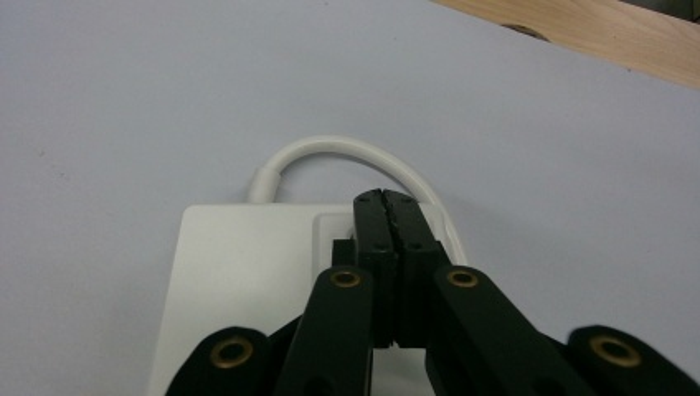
What is the distance between the camera and the power strip at column 250, row 289, in inches? Digits only.

4.1

If you measured straight from the point at column 352, row 91 to the power strip at column 250, row 289 with a ruler, what would you get, in inches? Digits only.

4.3

As seen in the photo, which lies farther from the camera: the point at column 131, row 106 or the point at column 151, row 236?

point at column 131, row 106

depth of the point at column 241, row 165
[inches] Digits only.

6.0

The point at column 75, row 357 vs the point at column 352, row 91, which is nearer the lens?

point at column 75, row 357

Calculate the distance from the point at column 151, row 236 to the point at column 131, row 106. [inches] Digits only.

2.7

